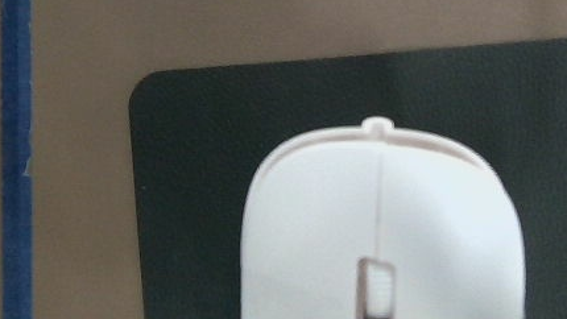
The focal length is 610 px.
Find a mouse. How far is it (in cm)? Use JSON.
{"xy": [381, 245], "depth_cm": 13.7}
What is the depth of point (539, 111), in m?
0.176
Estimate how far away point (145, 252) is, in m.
0.186
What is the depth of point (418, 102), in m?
0.179
